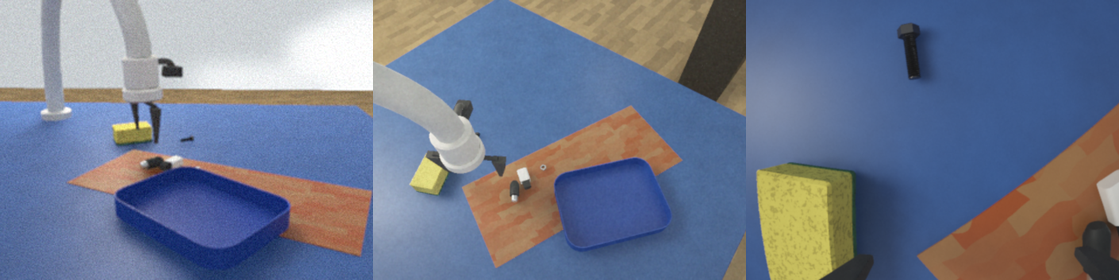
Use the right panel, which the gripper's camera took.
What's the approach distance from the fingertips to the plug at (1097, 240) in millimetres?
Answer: 19 millimeters.
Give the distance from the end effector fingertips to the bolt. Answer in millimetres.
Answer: 125 millimeters.
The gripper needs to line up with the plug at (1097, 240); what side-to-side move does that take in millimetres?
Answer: Right: 81 millimeters.
